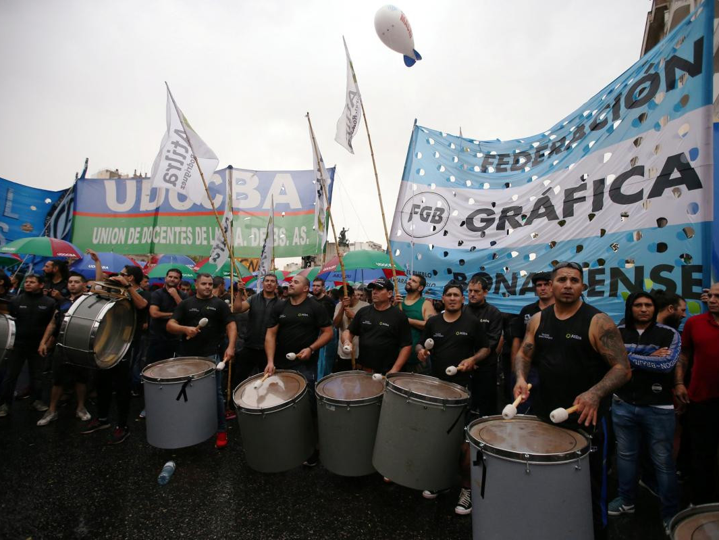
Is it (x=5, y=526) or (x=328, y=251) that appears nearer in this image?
(x=5, y=526)

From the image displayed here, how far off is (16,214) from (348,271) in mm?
11921

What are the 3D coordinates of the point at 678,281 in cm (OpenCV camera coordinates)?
(314, 11, 363)

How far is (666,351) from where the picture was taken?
3.06 m

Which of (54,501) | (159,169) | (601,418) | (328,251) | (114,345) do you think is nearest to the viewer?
(601,418)

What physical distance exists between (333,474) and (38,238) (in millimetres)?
8322

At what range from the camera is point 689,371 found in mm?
3749

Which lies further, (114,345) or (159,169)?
(159,169)

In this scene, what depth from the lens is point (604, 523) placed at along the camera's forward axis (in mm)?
2584

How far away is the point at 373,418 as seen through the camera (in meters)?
3.29

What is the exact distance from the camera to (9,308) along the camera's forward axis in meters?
5.41

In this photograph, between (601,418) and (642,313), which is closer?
(601,418)

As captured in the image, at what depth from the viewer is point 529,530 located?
6.78ft

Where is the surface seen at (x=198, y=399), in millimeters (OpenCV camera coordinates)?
(-1725, 1384, 3915)

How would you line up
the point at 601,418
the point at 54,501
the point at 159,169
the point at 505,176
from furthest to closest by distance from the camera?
the point at 159,169
the point at 505,176
the point at 54,501
the point at 601,418

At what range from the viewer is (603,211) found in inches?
170

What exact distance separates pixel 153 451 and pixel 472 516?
375 centimetres

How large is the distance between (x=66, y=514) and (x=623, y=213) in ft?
20.2

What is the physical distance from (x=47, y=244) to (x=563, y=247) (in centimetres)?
962

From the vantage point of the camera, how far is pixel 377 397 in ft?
10.8

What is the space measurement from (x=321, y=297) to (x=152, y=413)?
3.30 m

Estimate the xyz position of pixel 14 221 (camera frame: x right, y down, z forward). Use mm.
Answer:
(-11909, -1682, 12521)

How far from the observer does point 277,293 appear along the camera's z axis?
6400mm
